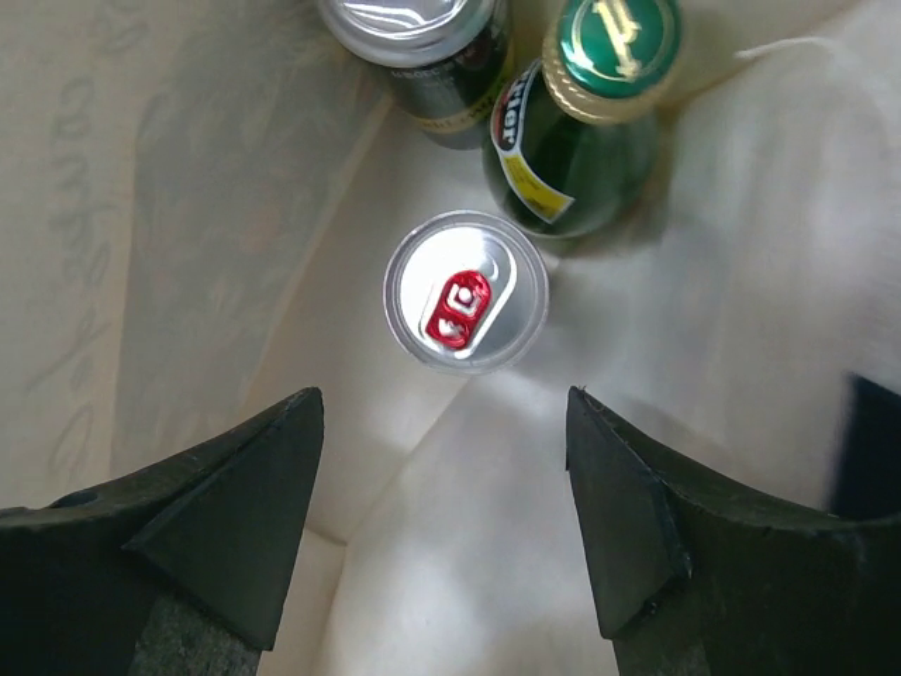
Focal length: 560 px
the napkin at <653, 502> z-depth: no napkin in this image
beverage can (x, y): <466, 292>
green bottle (x, y): <591, 99>
